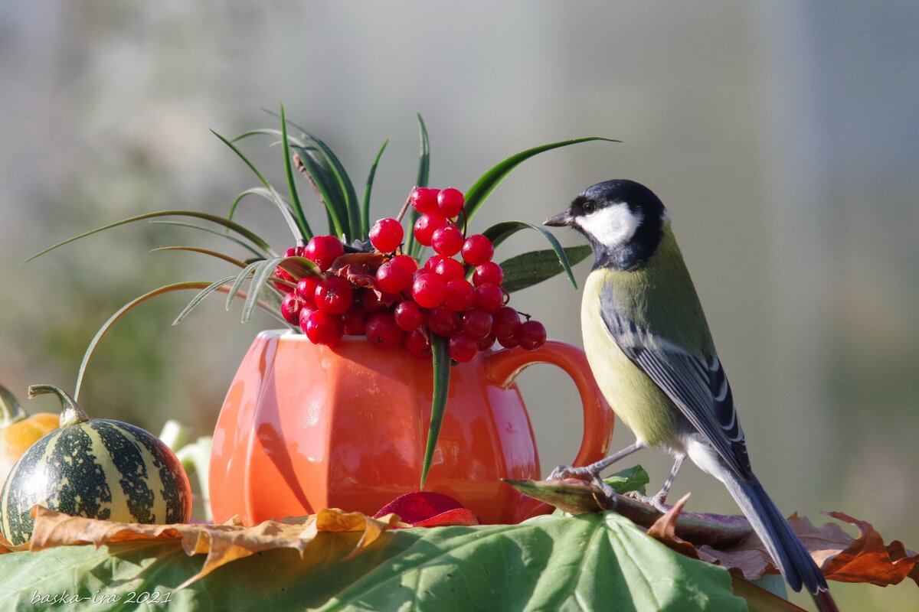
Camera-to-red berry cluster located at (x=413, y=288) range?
16.7 inches
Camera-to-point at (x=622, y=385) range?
19.0 inches
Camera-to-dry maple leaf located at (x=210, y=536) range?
14.5 inches
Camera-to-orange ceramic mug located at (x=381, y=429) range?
17.0 inches
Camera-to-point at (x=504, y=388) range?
17.9 inches
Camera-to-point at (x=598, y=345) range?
19.6 inches
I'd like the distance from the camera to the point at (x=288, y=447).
17.1 inches
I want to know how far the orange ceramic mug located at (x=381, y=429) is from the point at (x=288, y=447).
1.1 inches
